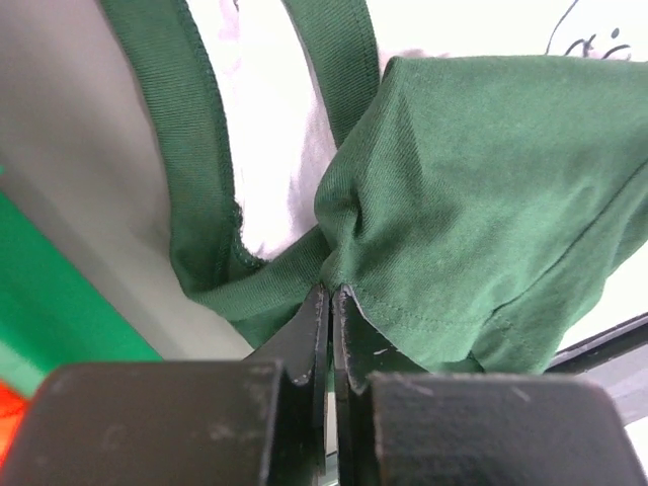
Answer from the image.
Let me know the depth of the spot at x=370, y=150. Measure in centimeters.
12.3 cm, roughly.
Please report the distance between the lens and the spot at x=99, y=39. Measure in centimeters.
11.6 cm, roughly.
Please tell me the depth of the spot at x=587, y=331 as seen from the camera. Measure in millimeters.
272 mm, roughly.
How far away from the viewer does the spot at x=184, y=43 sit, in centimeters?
Close to 11.8 cm.
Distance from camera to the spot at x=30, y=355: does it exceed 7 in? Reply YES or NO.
NO
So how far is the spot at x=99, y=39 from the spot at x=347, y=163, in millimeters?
Just about 83 mm.
